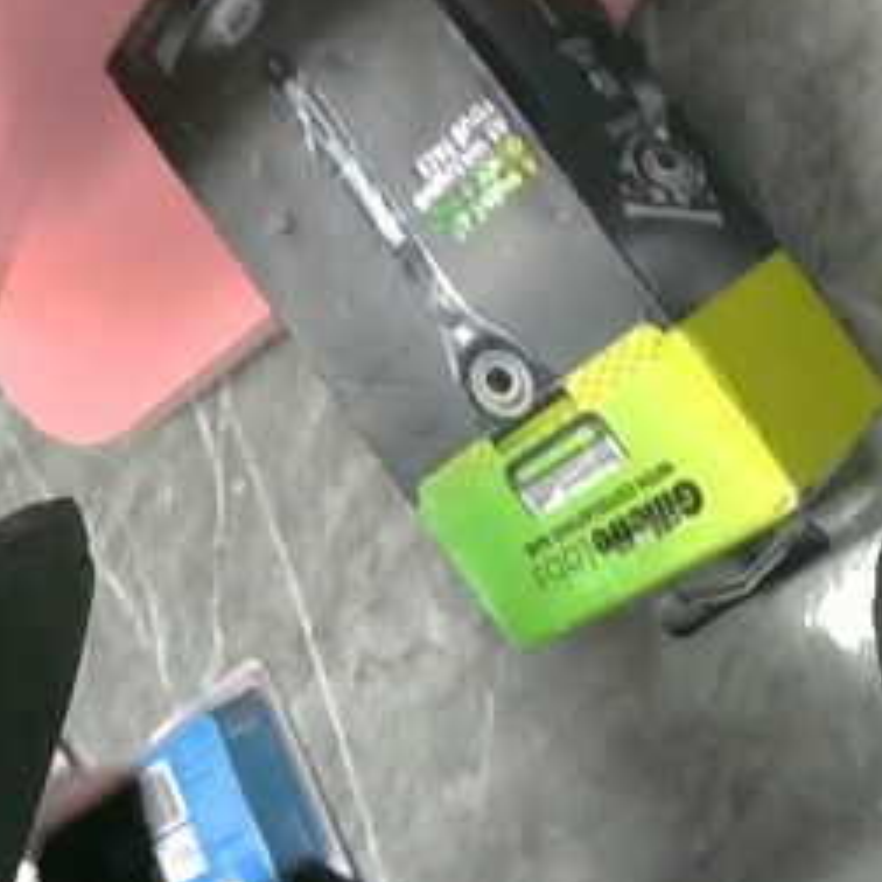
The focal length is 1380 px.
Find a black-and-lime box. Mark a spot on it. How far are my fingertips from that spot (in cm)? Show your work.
Where the fingertips would meet: pixel (470, 538), depth ~ 14.9 cm
Black-and-lime box: pixel (390, 85), depth ~ 29.6 cm
Forward = object depth - fingertip depth = 29.6 - 14.9 = 14.7 cm
Right of the fingertips ~ -2.2 cm
Down from the fingertips ~ -7.9 cm
Straight-line distance = sqrt(forward**2 + right**2 + down**2) = sqrt(14.7**2 + (-2.2)**2 + (-7.9)**2) = 16.8 cm
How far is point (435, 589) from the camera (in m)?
0.439
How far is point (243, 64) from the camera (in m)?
0.318
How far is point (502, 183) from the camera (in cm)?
28.7
